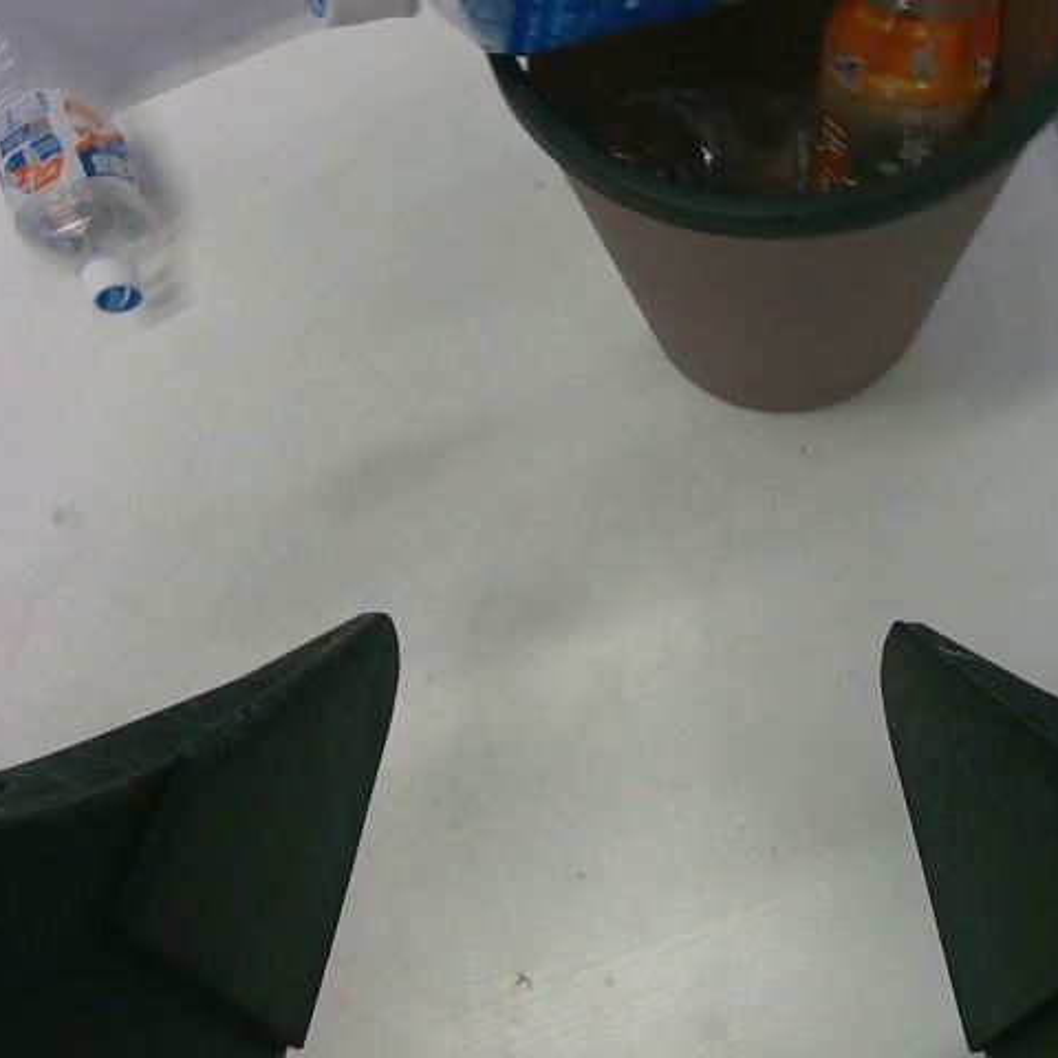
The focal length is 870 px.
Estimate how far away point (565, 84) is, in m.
0.298
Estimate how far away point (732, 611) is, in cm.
46.2
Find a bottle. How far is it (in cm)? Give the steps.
Position in the image: (56, 153)
Opposite edges: (5, 197), (127, 145)
Size in pixels = sqrt((127 - 5)**2 + (197 - 145)**2) = 133 px
Real size ~ 7.5 cm
Depth = focal length * real size / size in pixels = 870 * 7.5 / 133 = 49.1 cm
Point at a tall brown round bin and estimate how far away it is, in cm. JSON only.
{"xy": [781, 303], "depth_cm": 29.7}
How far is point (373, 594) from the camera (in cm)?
49.1
